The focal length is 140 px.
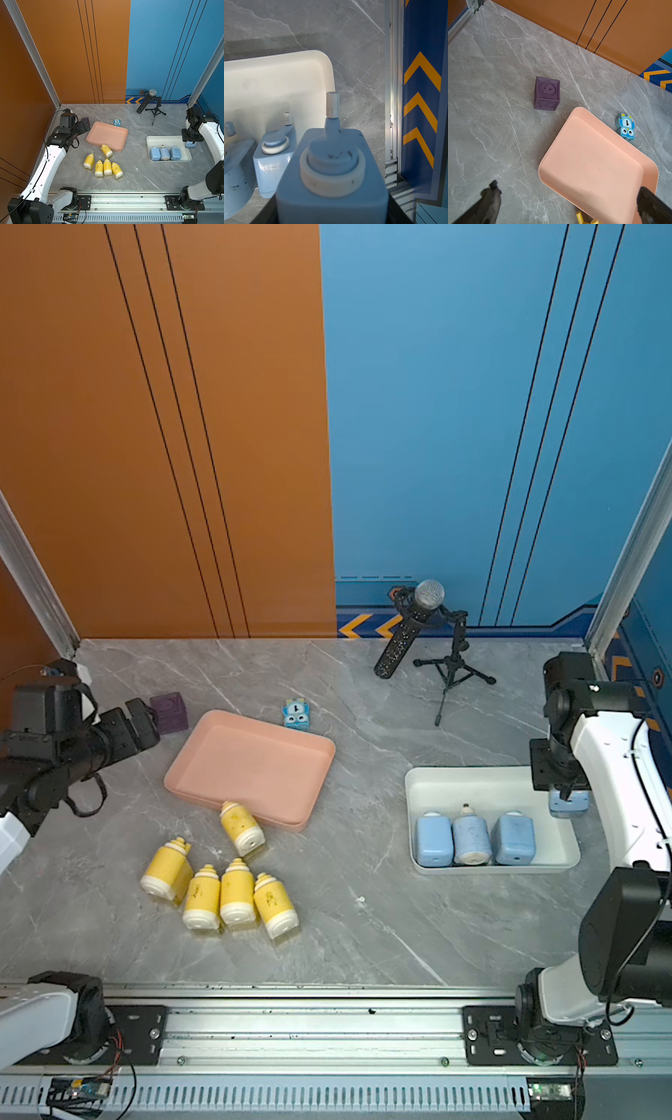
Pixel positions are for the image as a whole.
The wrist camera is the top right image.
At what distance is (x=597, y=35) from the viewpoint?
0.457m

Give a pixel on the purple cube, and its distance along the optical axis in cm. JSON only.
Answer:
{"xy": [546, 93], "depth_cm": 32.4}

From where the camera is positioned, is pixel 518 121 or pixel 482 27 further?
pixel 482 27

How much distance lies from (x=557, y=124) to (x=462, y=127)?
7.84 inches

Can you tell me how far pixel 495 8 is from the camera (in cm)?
44.1

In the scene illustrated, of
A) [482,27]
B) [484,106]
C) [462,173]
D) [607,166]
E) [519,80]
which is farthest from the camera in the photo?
[482,27]

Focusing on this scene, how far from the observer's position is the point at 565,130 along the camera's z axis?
13.98 inches

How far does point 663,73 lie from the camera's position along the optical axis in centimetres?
50.2

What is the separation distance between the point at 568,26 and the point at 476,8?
286 mm

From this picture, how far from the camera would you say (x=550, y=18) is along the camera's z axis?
458 millimetres

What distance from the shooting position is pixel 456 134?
29.5 centimetres

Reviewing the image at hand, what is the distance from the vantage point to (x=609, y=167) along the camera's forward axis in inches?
13.79

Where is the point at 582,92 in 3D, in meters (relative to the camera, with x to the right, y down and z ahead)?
(0.069, -0.053, 0.415)

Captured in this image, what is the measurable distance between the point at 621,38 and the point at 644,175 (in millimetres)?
393

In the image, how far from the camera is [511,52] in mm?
400

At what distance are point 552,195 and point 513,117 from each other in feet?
0.600

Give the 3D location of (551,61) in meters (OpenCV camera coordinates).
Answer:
(-0.023, -0.141, 0.426)
